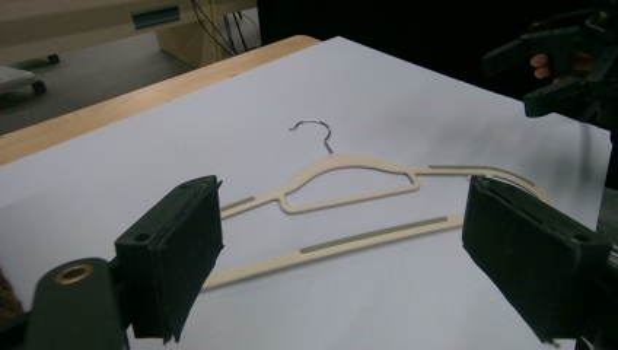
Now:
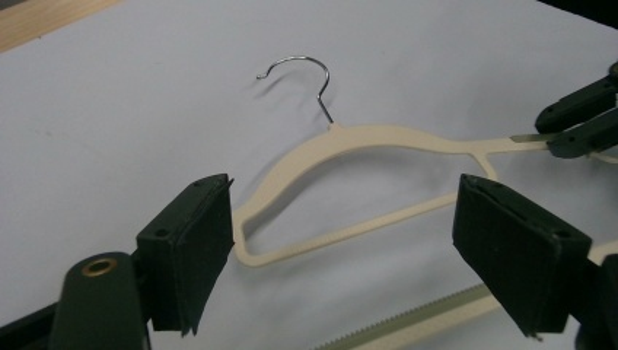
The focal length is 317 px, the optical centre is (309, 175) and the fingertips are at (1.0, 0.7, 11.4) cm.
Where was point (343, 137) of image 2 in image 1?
[338, 157]
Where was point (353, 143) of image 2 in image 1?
[344, 160]
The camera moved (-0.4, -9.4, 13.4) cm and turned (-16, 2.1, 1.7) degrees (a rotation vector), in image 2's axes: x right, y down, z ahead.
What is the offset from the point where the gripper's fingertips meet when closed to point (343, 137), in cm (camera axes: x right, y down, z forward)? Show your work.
Same point in image 1: (338, 157)
Lens distortion: small
Without the rotation = (338, 157) rotated by (16, -2.1, -1.7) degrees = (326, 64)
Disparity in y = 64 - 137 = -73 px
Pixels from centre = 64 - 175 = -111 px
Depth = (focal length * move down - pixels from centre * move ahead) / disparity = (317 * (-9.4) - (-111) * 13.4) / (-73) = (-2979.8 - (-1487.4)) / (-73) = -1492.4 / (-73) = 20.4 cm
Right of the camera = (x - centre x) * depth / focal length = (343 - 309) * 20.4 / 317 = 2.2 cm
Down from the camera = (y - centre y) * depth / focal length = (137 - 175) * 20.4 / 317 = -2.4 cm
From the fingertips = (right, down, depth) - fingertips = (2.2, -2.4, 20.4) - (1.0, 0.7, 11.4) = (1.2, -3.1, 9.0) cm
Between the fingers? no
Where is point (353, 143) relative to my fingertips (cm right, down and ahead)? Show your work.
Same point in image 1: (344, 160)
Lens distortion: small
Without the rotation = (344, 160) rotated by (16, -2.1, -1.7) degrees = (332, 67)
Disparity in y = 67 - 143 = -76 px
Pixels from centre = 67 - 175 = -108 px
Depth = (focal length * move down - pixels from centre * move ahead) / disparity = (317 * (-9.4) - (-108) * 13.4) / (-76) = (-2979.8 - (-1447.2)) / (-76) = -1532.6 / (-76) = 20.2 cm
Right of the camera = (x - centre x) * depth / focal length = (353 - 309) * 20.2 / 317 = 2.8 cm
Down from the camera = (y - centre y) * depth / focal length = (143 - 175) * 20.2 / 317 = -2.0 cm
From the fingertips = (right, down, depth) - fingertips = (2.8, -2.0, 20.2) - (1.0, 0.7, 11.4) = (1.8, -2.7, 8.8) cm
Between the fingers? no
